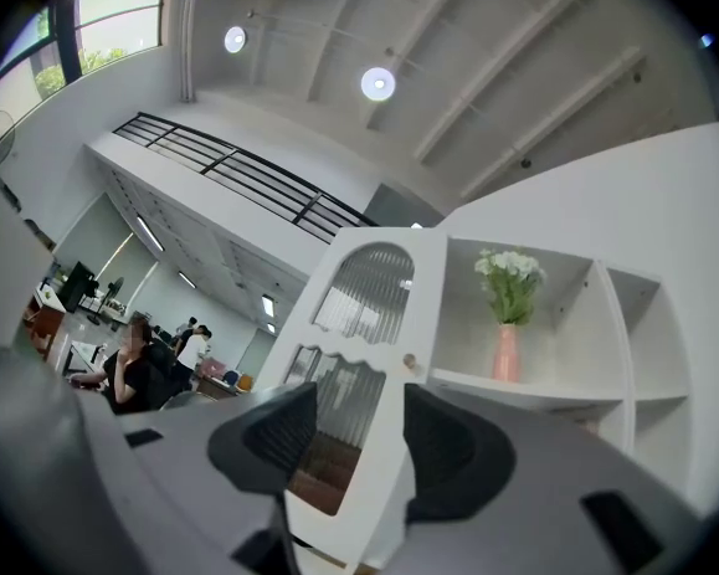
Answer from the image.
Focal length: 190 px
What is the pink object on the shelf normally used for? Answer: Holding flowers
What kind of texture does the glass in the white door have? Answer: The glass has a ribbed texture with vertical lines.
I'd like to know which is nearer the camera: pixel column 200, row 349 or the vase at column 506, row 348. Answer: the vase at column 506, row 348
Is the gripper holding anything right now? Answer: No, the gripper's jaws are open and there is nothing between them that it is holding.
